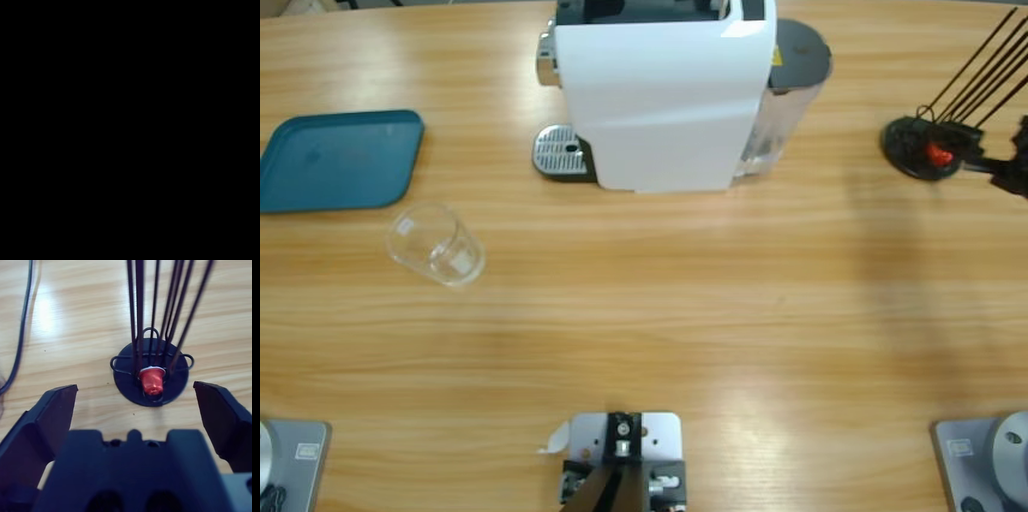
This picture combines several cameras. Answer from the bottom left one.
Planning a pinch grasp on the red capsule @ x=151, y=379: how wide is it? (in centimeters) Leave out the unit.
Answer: 3
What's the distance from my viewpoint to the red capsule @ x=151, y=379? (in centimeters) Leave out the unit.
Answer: 19
